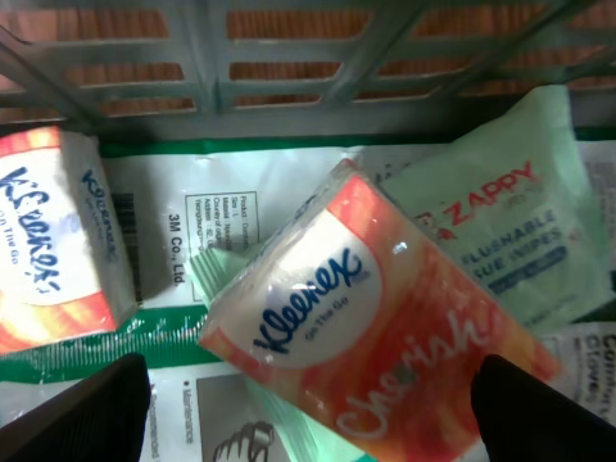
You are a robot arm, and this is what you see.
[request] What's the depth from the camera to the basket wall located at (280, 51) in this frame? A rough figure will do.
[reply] around 9 centimetres
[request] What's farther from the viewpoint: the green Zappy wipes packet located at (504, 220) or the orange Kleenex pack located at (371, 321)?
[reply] the green Zappy wipes packet
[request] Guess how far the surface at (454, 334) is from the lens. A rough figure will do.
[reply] around 9 centimetres
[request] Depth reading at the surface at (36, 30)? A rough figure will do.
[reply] around 7 centimetres
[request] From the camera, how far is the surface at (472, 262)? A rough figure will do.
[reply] around 13 centimetres
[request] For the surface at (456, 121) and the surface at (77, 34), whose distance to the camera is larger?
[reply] the surface at (456, 121)
